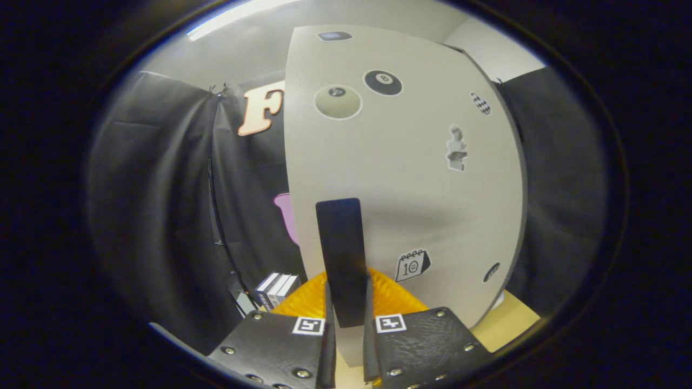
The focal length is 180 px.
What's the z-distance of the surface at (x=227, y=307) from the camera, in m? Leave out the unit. 0.673
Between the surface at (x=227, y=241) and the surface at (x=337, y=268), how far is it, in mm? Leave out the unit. 942
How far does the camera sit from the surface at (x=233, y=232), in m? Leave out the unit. 0.778
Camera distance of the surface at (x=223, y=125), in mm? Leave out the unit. 730
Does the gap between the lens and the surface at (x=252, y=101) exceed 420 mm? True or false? true
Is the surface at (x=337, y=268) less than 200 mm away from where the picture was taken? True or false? true
